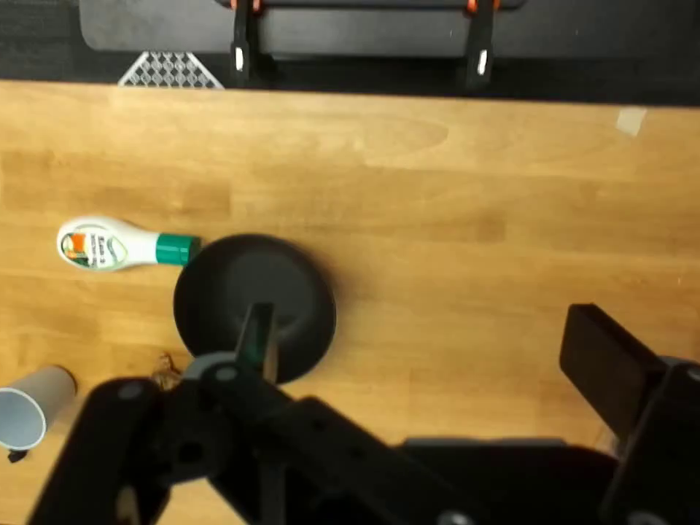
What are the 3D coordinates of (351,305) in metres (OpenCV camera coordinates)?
(0.001, 0.048, 0.602)

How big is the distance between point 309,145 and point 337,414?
49.2cm

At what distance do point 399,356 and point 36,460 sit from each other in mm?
505

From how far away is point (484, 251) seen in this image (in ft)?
1.895

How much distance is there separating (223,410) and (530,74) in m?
1.306

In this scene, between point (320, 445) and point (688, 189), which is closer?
point (320, 445)

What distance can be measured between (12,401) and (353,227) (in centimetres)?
44.7

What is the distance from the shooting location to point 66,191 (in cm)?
58.9

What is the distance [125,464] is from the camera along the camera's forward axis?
86mm

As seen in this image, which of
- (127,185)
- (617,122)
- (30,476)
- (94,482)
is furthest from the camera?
(30,476)

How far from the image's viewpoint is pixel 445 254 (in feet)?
1.907

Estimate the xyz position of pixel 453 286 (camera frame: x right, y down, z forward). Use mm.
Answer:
(112, 27, 590)

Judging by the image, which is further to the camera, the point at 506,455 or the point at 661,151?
the point at 661,151

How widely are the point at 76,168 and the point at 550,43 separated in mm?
522

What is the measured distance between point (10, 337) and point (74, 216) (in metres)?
0.187

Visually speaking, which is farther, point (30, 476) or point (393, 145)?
point (30, 476)

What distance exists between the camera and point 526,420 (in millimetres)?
624

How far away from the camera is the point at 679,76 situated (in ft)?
4.089

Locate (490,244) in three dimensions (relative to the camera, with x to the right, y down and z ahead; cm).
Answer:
(14.8, -1.9, 57.6)

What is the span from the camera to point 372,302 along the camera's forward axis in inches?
23.63

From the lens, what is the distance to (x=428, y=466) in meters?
0.087

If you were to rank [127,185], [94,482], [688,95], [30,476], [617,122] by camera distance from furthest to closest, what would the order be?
1. [688,95]
2. [30,476]
3. [127,185]
4. [617,122]
5. [94,482]

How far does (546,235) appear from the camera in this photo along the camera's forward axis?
570mm
